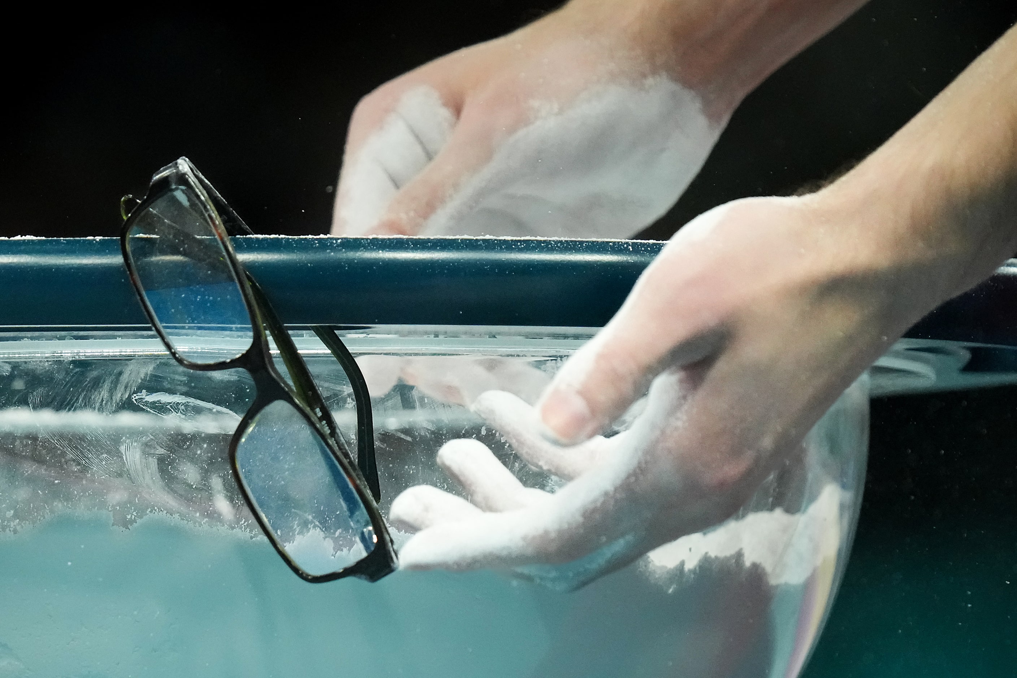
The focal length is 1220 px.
The eyeglass lens at (188,278) sits 350 mm from the camera.
The black eyeglasses has a depth from the camera of 356 mm.
Seen from the camera, the eyeglass frame lies at a depth of 347 mm.
The estimated distance from the eyeglass lens at (188,278) to the black eyeglasses at (285,405) is 46 mm.
